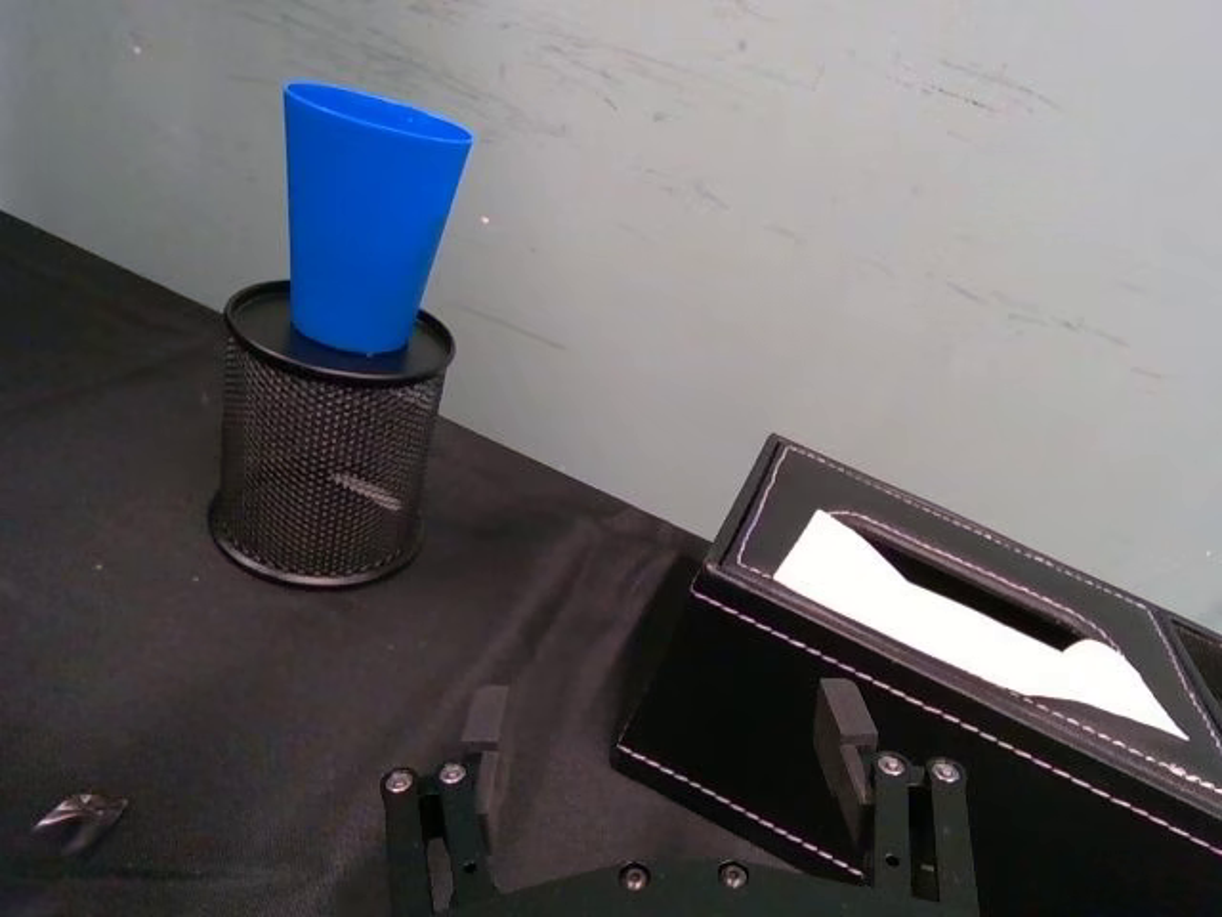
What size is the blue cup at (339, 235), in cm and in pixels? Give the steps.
True size ~ 9.3 cm
Endpoints: (307, 337), (383, 100)
Apparent size = sqrt((383 - 307)**2 + (337 - 100)**2) = 249 px
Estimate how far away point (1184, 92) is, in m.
0.518
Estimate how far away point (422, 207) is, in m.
0.253
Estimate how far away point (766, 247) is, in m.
0.644
